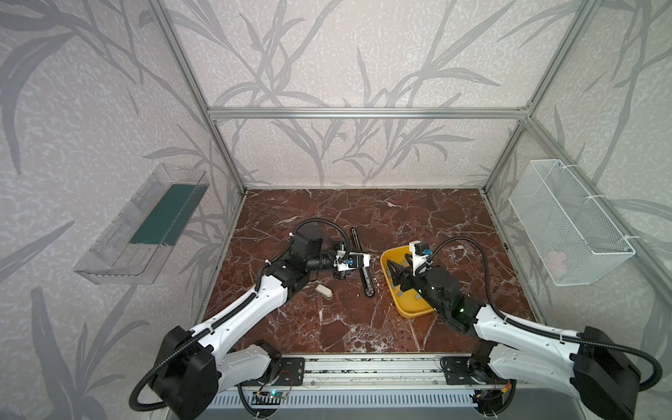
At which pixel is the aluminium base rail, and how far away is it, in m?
(283, 370), 0.747 m
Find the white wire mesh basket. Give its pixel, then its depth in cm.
(567, 243), 79.9 cm
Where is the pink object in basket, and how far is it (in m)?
(555, 259), 0.750 m
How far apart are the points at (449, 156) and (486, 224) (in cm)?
33.7
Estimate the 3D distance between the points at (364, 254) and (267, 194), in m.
0.764
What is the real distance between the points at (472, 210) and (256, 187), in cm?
102.9
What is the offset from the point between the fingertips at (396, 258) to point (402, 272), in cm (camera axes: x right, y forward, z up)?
0.2, -9.0, -2.2
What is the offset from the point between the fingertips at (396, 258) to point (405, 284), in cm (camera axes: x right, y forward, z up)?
0.7, -9.5, -5.4
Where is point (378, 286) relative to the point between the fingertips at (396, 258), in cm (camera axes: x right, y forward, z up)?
-4.4, 11.9, -12.3
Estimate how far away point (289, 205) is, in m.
1.173
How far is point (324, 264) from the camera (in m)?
0.651
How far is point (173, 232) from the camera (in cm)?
62.2
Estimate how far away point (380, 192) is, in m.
1.231
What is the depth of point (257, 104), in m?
0.957
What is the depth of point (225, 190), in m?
1.139
